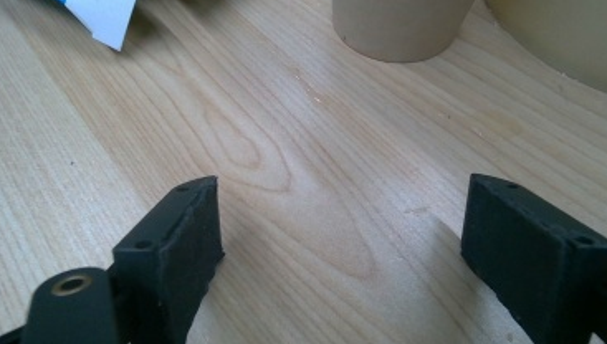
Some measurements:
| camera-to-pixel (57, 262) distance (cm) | 10 |
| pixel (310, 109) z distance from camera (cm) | 13 |
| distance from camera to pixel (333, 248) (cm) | 10 |
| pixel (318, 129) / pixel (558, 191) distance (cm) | 8 |
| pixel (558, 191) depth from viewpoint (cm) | 11 |
